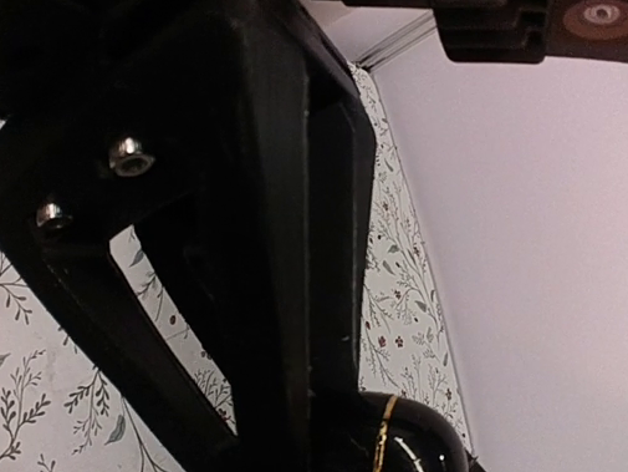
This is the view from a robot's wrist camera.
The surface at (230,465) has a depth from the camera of 6.3 cm.
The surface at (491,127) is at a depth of 65.3 cm.
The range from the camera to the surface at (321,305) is 8.2 cm.
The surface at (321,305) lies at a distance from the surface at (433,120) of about 71.7 cm.
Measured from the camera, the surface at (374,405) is 7.1 cm away.
